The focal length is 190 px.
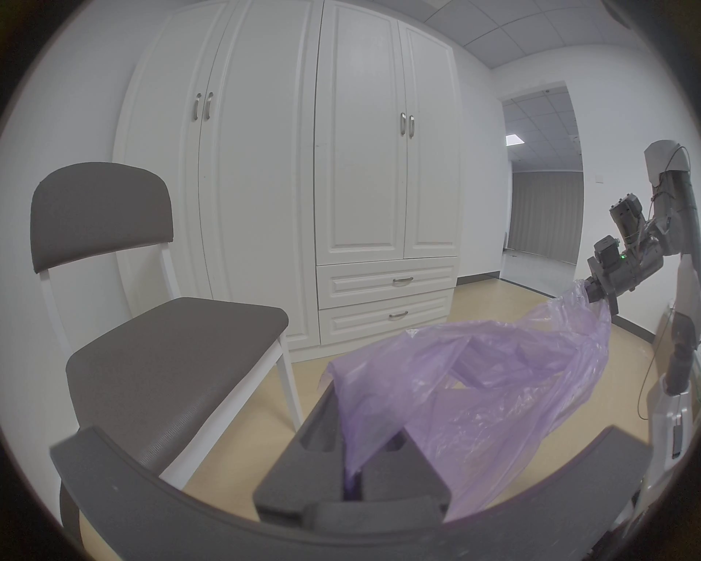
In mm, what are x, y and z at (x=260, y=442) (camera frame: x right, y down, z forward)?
(-275, 492, 435)

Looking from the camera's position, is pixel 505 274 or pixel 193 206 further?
pixel 505 274

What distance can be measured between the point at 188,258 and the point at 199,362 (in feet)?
1.725

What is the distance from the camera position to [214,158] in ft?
1.544

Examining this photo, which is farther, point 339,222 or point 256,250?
point 339,222

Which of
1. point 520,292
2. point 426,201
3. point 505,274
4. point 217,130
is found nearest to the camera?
point 217,130

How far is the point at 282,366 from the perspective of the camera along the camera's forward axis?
38.4 centimetres

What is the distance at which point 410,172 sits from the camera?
2.397ft

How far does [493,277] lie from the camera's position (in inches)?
84.39

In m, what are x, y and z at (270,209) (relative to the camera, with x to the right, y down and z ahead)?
(-0.272, -0.247, 0.591)

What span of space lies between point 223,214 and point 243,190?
0.102m

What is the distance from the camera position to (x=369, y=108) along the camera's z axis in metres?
0.585

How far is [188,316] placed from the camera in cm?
31.4

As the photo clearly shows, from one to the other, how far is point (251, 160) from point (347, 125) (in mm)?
375

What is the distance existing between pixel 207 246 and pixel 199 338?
0.436 metres

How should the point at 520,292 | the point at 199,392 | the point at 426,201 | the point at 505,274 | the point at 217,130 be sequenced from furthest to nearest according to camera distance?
the point at 505,274 > the point at 520,292 > the point at 426,201 > the point at 217,130 > the point at 199,392

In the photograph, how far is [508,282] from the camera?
201.2 centimetres

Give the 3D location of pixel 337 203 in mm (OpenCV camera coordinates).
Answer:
(-47, -287, 669)

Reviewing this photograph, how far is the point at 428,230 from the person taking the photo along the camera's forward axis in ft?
2.789

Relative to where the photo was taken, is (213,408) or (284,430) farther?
(284,430)

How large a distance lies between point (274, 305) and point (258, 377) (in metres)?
0.440

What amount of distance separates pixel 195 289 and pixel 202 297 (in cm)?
3.8

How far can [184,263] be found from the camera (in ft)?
1.742
